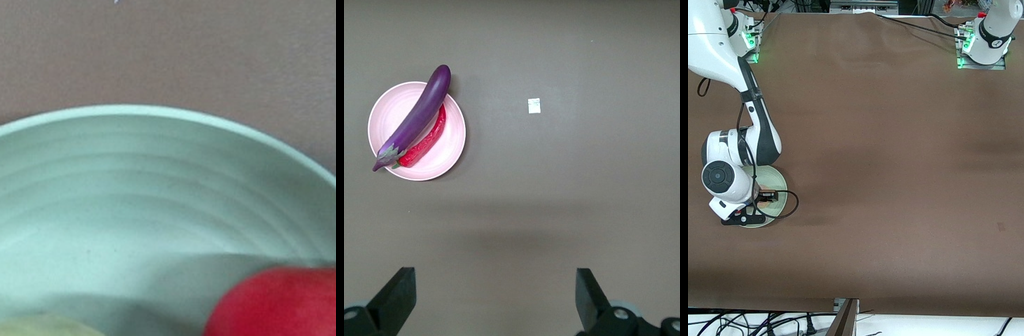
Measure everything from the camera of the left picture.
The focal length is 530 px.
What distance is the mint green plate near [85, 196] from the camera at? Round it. 18 centimetres, roughly.
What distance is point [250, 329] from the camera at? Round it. 16 centimetres, roughly.
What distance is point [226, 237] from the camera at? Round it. 20 centimetres, roughly.
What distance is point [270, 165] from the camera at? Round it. 18 centimetres, roughly.
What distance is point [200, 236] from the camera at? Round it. 19 centimetres, roughly.
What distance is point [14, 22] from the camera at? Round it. 18 centimetres, roughly.
